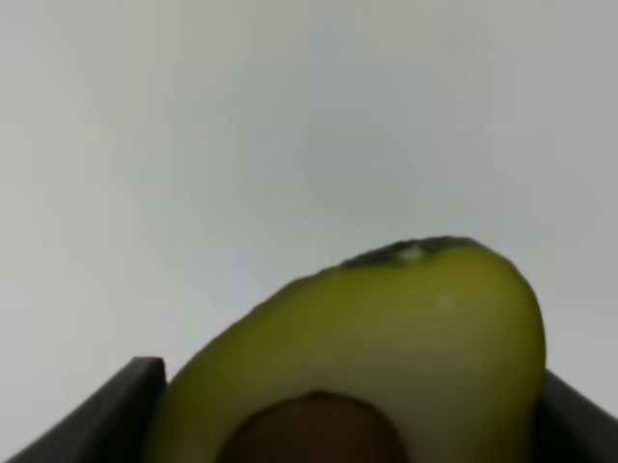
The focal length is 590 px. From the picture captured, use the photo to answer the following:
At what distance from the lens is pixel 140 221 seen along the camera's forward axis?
0.26m

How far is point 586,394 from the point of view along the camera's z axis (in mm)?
280

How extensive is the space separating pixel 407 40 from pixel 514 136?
0.06 metres

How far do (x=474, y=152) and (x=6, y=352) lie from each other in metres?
0.23

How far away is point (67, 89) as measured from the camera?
0.811ft

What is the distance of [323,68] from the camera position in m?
0.25

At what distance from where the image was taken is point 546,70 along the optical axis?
252 millimetres

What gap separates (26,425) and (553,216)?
0.850 ft

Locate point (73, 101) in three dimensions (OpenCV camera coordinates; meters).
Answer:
(-0.099, -0.055, 0.248)

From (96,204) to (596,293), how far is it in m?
0.23

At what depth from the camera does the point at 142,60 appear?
0.805ft

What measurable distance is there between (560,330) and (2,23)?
0.28 m

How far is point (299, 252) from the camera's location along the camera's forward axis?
26.5 cm

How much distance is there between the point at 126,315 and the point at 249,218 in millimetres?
71

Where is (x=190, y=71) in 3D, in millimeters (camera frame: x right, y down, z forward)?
(-50, -67, 247)

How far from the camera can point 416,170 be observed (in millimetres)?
259

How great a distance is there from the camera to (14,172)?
0.25 m

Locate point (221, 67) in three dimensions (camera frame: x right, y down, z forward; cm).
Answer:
(-3.8, -6.9, 24.7)
